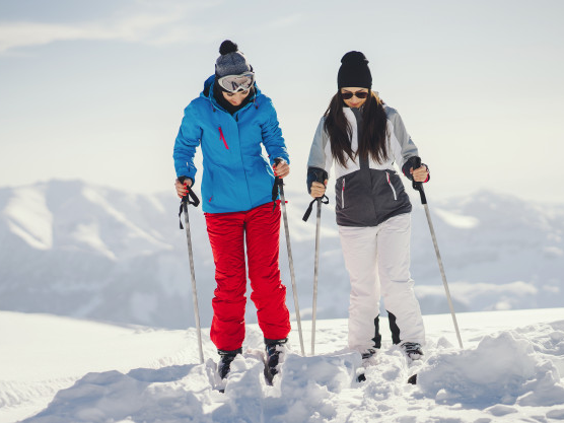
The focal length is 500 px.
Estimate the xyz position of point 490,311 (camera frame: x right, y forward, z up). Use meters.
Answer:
(3.59, 8.65, -1.73)

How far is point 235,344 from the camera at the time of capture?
4.48 m

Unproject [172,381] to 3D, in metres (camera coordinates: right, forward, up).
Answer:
(-0.81, 3.67, -1.26)

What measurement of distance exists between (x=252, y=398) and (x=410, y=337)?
1.68 m

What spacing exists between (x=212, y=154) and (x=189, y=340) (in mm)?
3665

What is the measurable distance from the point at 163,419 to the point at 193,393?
11.0 inches

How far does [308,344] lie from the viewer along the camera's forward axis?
6163 millimetres

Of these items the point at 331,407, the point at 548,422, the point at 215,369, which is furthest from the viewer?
the point at 215,369

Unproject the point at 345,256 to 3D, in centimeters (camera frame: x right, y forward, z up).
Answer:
(59, 466, -42)

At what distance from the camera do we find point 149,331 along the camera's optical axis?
8.32m

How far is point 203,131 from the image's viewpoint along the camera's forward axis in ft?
14.7

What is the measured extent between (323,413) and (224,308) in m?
1.59

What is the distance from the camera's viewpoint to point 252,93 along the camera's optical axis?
4467 mm

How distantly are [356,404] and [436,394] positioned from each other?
0.51 m

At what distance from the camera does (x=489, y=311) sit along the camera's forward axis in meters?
8.72

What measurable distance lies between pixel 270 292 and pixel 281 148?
1.31 metres

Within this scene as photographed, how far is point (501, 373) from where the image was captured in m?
3.24

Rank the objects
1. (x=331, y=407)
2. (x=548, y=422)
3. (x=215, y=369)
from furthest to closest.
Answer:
(x=215, y=369) → (x=331, y=407) → (x=548, y=422)

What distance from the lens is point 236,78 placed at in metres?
4.25

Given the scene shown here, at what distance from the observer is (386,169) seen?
14.8ft

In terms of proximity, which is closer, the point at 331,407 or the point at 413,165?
the point at 331,407

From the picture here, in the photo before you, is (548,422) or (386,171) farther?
(386,171)

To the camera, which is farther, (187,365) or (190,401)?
(187,365)
